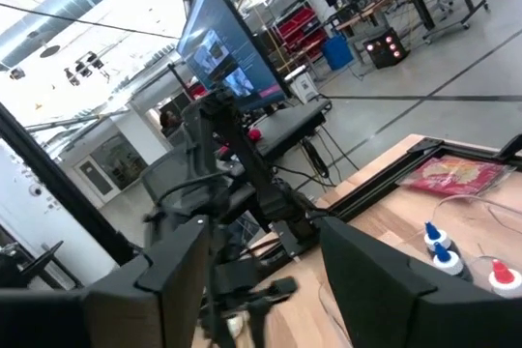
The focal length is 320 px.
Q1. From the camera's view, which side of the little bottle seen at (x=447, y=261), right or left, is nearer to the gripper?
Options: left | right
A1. left

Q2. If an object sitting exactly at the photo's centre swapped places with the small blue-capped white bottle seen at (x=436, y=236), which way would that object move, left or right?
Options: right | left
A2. right

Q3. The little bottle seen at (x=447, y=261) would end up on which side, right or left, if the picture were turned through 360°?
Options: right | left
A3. right

